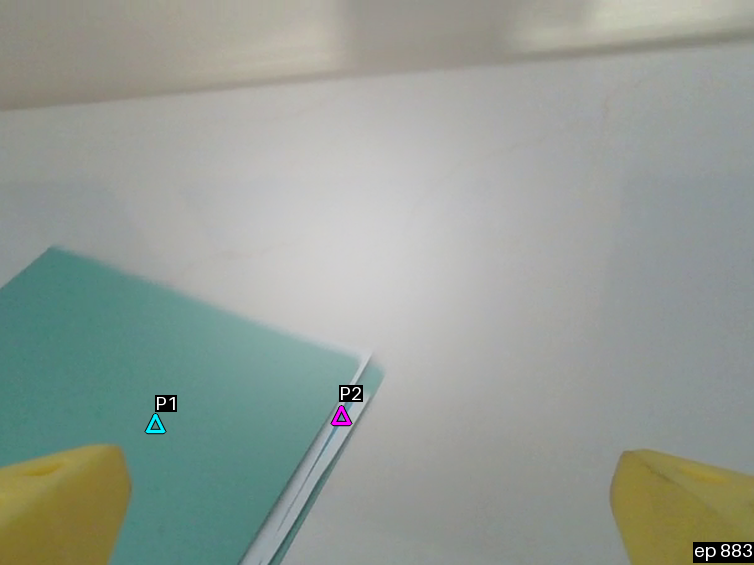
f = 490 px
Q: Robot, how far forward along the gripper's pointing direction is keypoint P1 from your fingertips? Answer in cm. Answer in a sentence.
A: In the pointing direction, the distance still to close between the jaws and keypoint P1 is 10.0 centimeters.
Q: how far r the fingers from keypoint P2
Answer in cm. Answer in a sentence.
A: Measured from the fingertips, keypoint P2 is 10.7 centimeters away.
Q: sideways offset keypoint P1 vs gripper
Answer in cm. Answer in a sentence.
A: The side-to-side move that centers the gripper on keypoint P1 is 9.6 centimeters left.
